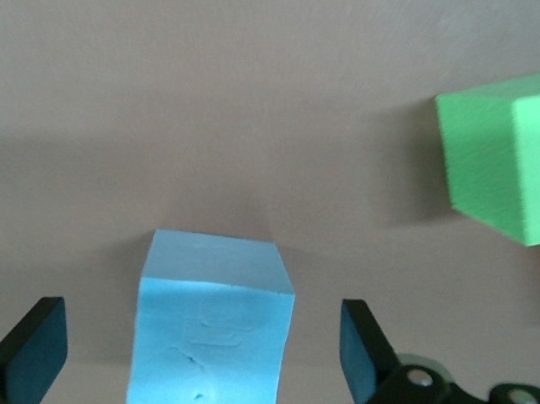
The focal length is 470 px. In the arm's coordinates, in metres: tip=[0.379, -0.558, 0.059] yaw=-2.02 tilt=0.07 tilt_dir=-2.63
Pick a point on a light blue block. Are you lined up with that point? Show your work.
Light blue block: pixel (217, 297)
Spot straight below the gripper: (203, 314)
Gap right in the picture ≈ 0.005 m
Gap up in the picture ≈ 0.007 m
Picture right, in the arm's axes = (cos(yaw), sin(yaw)) = (cos(-2.02), sin(-2.02)) = (-0.434, -0.901)
Picture up, in the arm's axes = (-sin(yaw), cos(yaw)) = (0.901, -0.434)
Move = gap right * picture right + gap up * picture up = 0.005 * (-0.434, -0.901) + 0.007 * (0.901, -0.434) = (0.004, -0.008) m
Goal = tip + move = (0.379, -0.558) + (0.004, -0.008) = (0.383, -0.566) m
Distance to move = sqrt(0.004^2 + (-0.008)^2) = 0.009 m
Lined up (within 0.02 m)? 0.009 < 0.02, so yes
